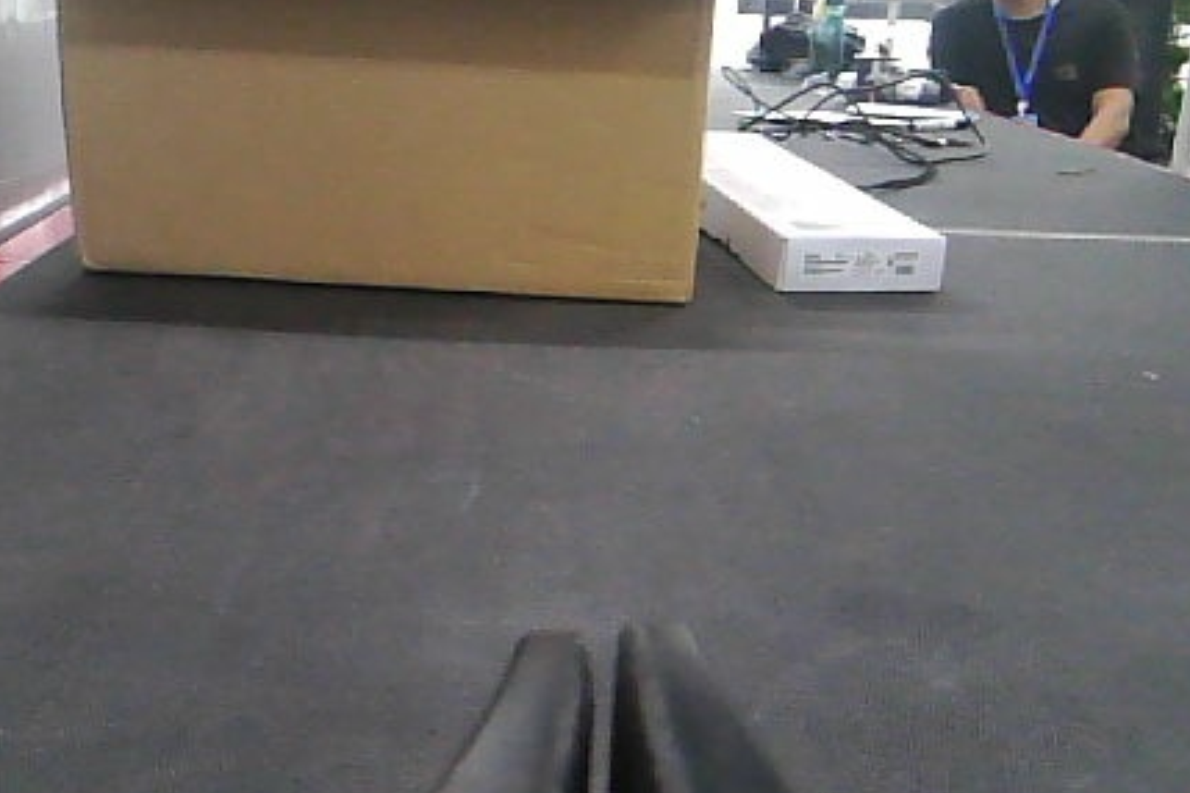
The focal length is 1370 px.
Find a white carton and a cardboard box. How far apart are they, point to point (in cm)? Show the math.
White carton: pixel (803, 228), depth ≈ 109.8 cm
Cardboard box: pixel (298, 106), depth ≈ 96.8 cm
Gap in the image plane ≈ 38.1 cm
Depth gap = 109.8 - 96.8 = 13.0 cm
Total distance = √(gap in the image plane² + depth gap²) = √(38.1² + 13.0²) = 40.3 cm
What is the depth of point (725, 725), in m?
0.096
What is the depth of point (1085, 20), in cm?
320.9
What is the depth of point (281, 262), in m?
1.008
